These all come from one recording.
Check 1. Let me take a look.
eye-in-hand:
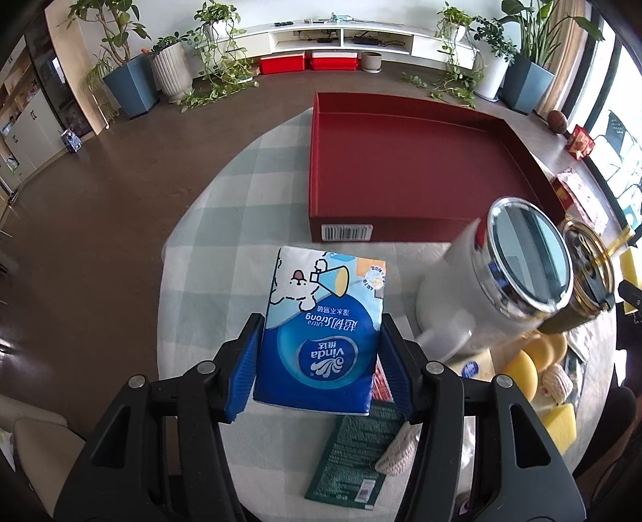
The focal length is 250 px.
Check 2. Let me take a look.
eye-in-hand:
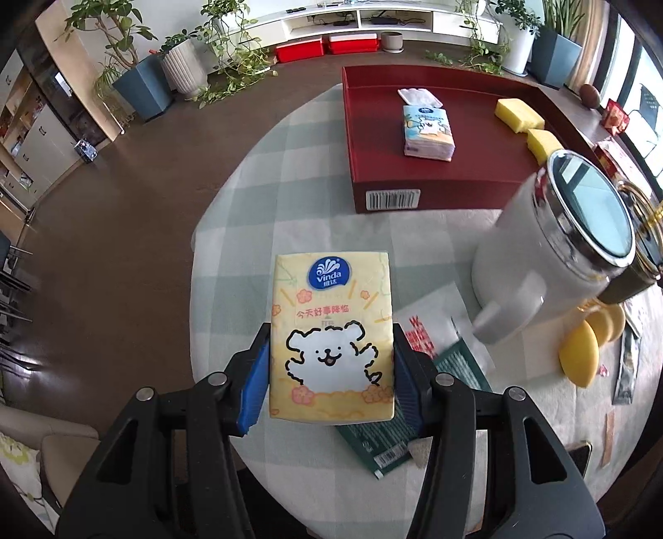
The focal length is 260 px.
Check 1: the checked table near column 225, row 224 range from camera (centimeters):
25.9
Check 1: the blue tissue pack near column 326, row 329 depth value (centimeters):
10.0
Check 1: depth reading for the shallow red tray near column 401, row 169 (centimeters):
28.9
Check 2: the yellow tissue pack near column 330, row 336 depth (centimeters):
9.8
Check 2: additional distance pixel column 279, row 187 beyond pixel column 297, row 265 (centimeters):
14.7
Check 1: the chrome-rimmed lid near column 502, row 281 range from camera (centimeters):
9.6
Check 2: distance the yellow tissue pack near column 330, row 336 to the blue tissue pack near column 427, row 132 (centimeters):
23.1
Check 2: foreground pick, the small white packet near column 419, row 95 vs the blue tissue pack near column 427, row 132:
blue tissue pack
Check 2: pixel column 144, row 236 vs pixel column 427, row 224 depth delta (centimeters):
71.6
